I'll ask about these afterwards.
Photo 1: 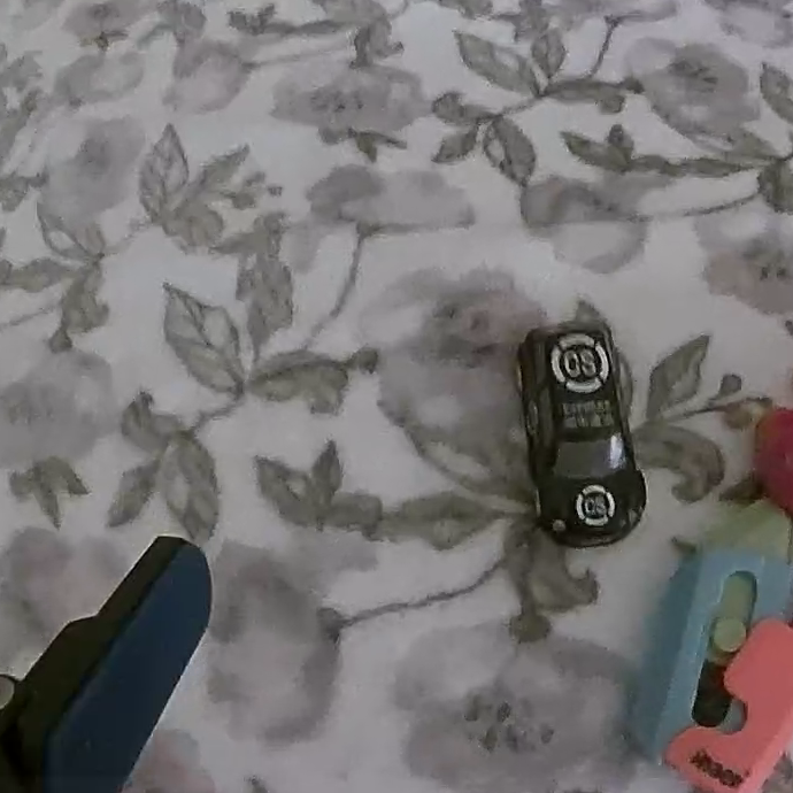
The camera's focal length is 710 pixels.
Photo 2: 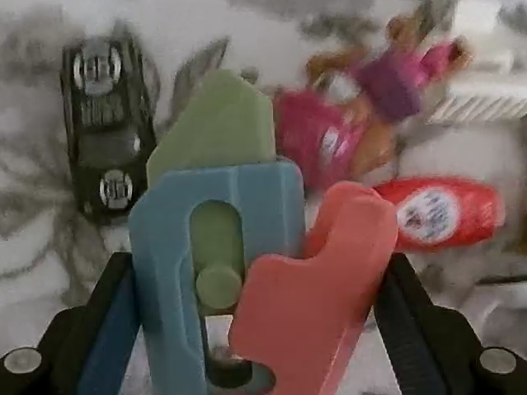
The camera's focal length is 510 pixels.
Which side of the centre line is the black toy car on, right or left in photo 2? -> Left
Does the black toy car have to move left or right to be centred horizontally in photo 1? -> Left
